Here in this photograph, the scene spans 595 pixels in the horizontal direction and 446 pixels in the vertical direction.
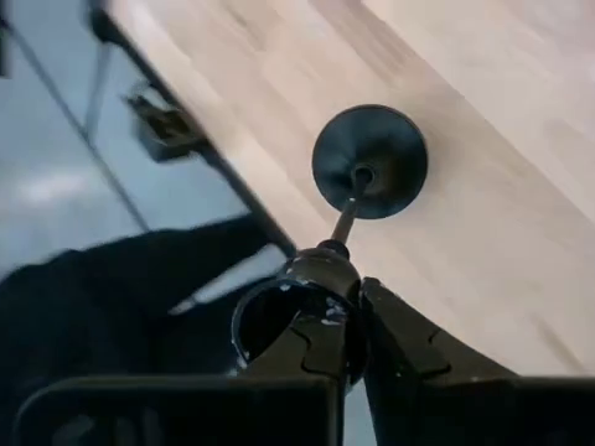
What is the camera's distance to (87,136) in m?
2.127

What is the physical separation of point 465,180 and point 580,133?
0.215ft

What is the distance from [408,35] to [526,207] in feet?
0.416

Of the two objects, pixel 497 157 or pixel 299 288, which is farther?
pixel 497 157

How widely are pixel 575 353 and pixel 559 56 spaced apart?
0.175 m

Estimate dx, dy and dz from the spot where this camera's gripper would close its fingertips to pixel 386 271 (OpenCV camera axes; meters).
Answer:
(0.056, 0.019, 0.202)

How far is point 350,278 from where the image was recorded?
3.88 inches

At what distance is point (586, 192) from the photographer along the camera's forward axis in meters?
0.210

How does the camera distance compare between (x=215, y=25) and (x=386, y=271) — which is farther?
(x=215, y=25)

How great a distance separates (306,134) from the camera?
0.317 metres

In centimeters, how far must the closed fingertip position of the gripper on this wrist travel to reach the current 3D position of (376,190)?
12.8

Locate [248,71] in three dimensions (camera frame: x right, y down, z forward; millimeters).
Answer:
(-41, -127, 335)

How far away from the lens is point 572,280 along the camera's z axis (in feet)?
0.747

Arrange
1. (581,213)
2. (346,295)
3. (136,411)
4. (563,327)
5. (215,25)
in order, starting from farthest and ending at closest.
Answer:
(215,25), (563,327), (581,213), (346,295), (136,411)

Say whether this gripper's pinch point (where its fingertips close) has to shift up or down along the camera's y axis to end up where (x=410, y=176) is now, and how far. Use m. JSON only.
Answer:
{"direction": "up", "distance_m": 0.045}

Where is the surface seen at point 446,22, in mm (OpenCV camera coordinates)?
(87, -116, 229)

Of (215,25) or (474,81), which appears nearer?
(474,81)

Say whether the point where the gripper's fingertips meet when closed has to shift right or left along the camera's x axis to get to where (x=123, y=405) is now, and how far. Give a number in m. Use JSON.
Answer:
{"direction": "left", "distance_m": 0.029}

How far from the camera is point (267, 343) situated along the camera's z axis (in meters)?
0.096

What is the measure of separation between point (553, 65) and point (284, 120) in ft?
0.624

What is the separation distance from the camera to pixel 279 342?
69mm

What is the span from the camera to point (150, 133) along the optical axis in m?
0.373

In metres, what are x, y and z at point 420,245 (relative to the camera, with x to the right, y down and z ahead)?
(0.089, 0.016, 0.284)

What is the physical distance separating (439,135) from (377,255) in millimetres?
104

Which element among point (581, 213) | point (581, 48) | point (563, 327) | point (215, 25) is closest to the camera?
point (581, 48)

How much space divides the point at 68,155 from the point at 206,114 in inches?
85.75

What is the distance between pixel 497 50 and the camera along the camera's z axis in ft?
0.711
